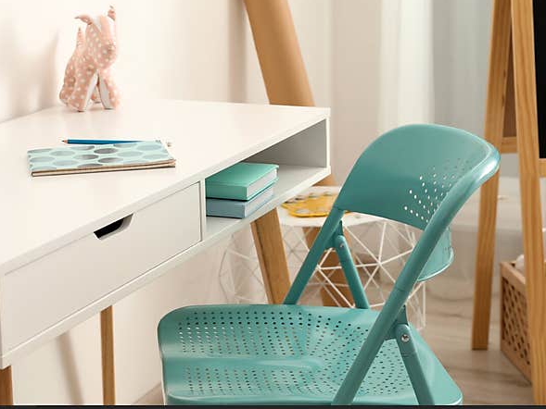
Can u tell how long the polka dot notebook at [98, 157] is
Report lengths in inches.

7 in

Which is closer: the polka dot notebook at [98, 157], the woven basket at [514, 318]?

The polka dot notebook

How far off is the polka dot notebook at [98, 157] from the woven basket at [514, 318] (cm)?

120 cm

